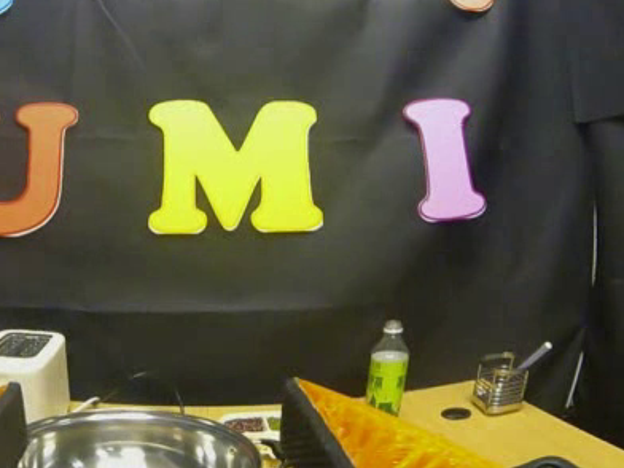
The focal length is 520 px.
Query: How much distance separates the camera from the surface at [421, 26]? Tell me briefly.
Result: 1068 millimeters, roughly.
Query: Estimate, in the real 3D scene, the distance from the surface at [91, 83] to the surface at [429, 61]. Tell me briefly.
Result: Approximately 745 millimeters.
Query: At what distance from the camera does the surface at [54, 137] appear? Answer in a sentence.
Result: I'd estimate 884 millimeters.
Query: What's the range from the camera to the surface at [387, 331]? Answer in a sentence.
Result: It's about 795 millimeters away.
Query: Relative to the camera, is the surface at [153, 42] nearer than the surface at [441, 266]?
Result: Yep
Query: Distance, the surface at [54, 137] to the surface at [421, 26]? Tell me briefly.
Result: About 854 millimeters, straight-line.
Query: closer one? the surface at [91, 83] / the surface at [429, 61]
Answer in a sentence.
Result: The surface at [91, 83] is nearer.
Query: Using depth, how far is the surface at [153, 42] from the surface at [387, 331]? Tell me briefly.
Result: Roughly 773 millimeters in a straight line.
